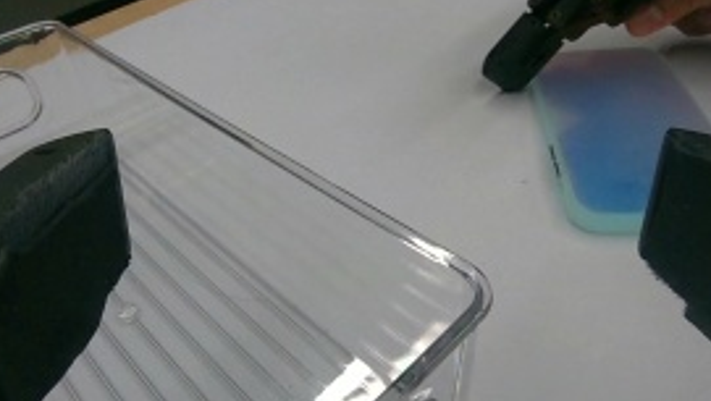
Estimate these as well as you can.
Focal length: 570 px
Depth reading at the tray at pixel [224, 294]? 22 centimetres
From where this photo was taken, how far away is the spot at pixel [132, 286]? 23 centimetres
Compute the depth of the spot at pixel [536, 124] in camera coordinates. 30 centimetres
